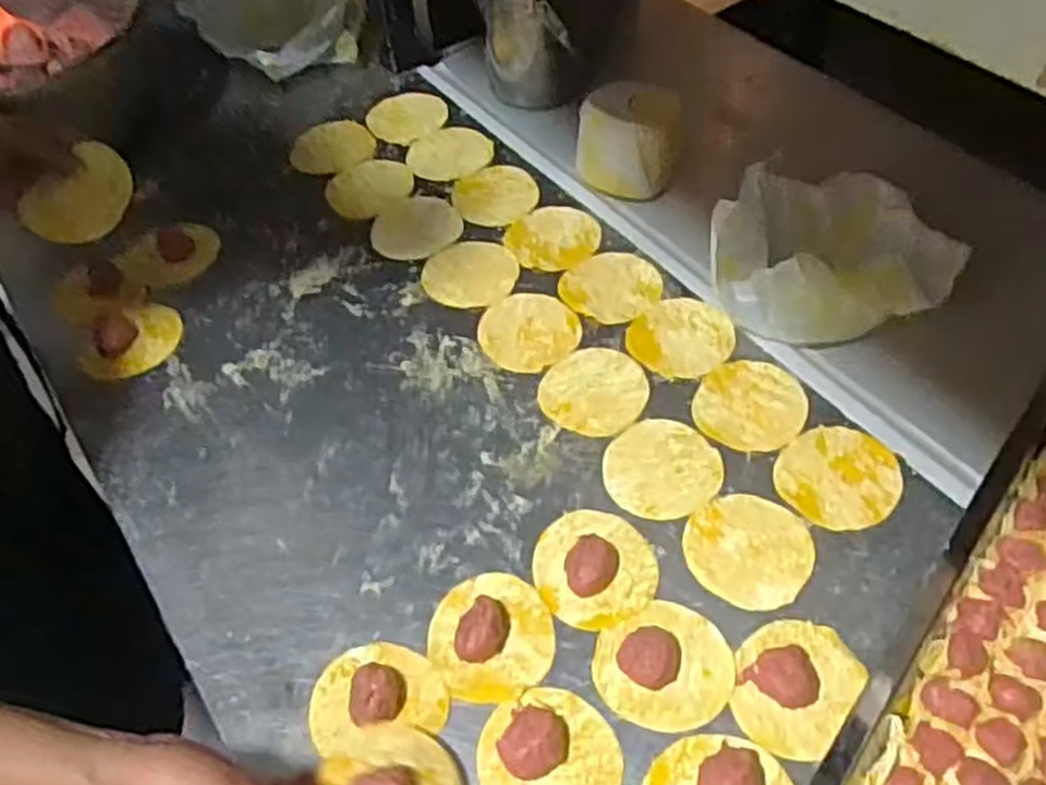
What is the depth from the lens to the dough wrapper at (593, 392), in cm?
68.7
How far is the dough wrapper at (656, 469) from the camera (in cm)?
63.9
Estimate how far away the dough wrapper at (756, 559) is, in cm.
59.0
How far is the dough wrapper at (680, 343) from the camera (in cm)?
71.5
